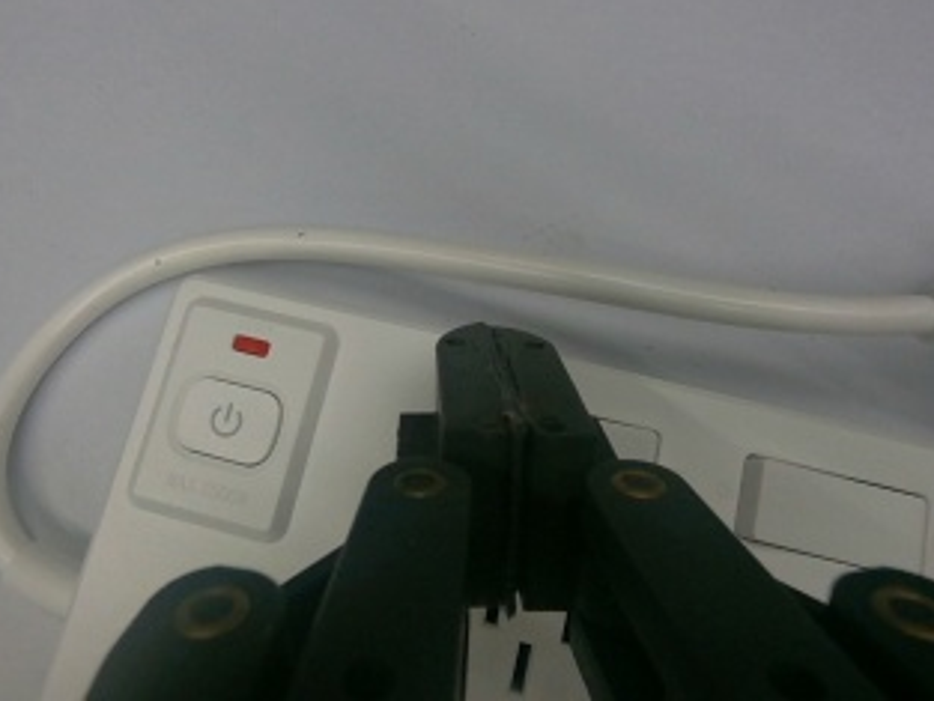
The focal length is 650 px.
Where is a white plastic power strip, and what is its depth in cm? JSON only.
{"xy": [284, 383], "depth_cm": 11.3}
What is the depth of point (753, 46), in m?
0.150
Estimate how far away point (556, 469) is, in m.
0.071
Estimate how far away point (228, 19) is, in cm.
16.1
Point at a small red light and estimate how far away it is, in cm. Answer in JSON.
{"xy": [252, 347], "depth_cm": 11.4}
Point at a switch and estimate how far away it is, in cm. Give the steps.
Pixel: (816, 514)
Edges: (740, 494), (923, 539)
Apparent span = √((923 - 740)² + (539 - 494)²) = 188 px
Physical span ≈ 2.8 cm
Depth = focal length · physical span / apparent span = 650 · 2.8 / 188 = 9.7 cm
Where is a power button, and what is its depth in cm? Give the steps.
Pixel: (231, 413)
Edges: (179, 408), (274, 434)
Apparent span = √((274 - 179)² + (434 - 408)²) = 98 px
Physical span ≈ 1.8 cm
Depth = focal length · physical span / apparent span = 650 · 1.8 / 98 = 11.9 cm
